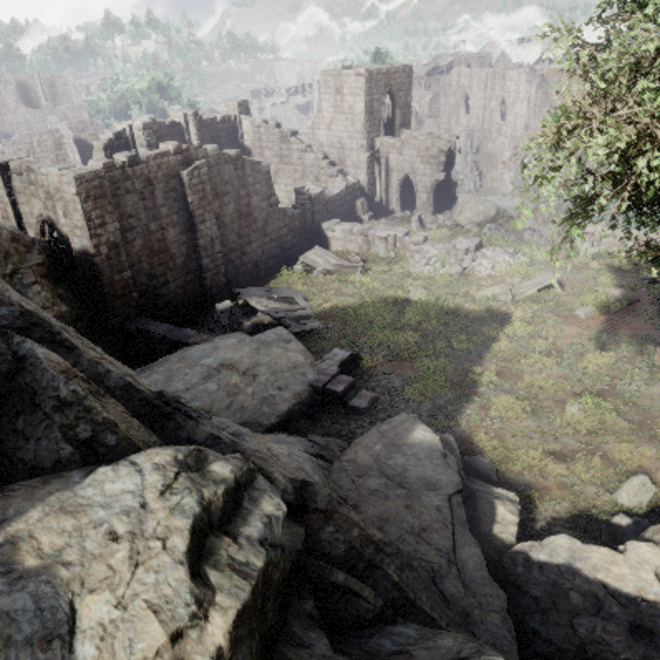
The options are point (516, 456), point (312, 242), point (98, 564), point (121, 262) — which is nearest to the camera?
point (98, 564)

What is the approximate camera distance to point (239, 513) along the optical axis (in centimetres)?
583

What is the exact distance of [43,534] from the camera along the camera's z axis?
16.7 ft

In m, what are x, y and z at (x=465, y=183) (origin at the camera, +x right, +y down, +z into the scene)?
(16.06, -17.34, 62.21)

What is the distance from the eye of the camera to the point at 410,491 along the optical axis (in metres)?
11.1

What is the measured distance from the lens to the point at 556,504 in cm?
1233

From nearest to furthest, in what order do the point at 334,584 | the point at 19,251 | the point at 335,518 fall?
1. the point at 334,584
2. the point at 335,518
3. the point at 19,251

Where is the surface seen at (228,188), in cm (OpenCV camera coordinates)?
(-486, -684, 2593)

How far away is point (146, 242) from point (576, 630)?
20.3 meters

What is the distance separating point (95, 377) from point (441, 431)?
973 cm

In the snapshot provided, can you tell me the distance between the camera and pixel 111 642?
4066mm

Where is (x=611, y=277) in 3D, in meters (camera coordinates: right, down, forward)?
(12.77, -2.37, 23.52)

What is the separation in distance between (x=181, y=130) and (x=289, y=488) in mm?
31957

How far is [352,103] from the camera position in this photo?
3807 cm

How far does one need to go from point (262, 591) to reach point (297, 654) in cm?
84

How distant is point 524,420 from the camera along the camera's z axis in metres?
15.4

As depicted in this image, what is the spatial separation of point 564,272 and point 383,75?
70.3 ft

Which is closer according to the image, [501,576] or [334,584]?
[334,584]

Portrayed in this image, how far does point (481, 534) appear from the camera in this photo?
10485 mm

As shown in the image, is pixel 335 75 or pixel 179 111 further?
pixel 335 75

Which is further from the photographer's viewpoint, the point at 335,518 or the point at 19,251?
the point at 19,251

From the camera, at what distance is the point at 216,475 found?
605 centimetres

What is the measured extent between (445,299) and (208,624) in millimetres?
19733
